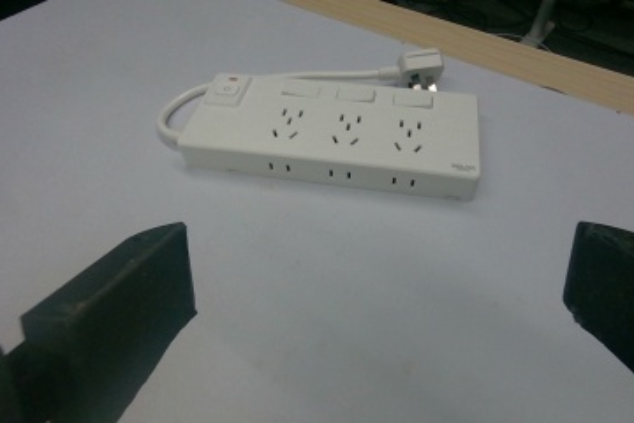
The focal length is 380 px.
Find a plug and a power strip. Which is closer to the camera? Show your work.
Plug: at (420, 64), depth ≈ 30.5 cm
Power strip: at (374, 136), depth ≈ 26.9 cm
Comparison: 26.9 < 30.5
Closer: power strip
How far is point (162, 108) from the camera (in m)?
0.33
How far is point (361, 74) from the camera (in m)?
0.32
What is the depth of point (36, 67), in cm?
37.6
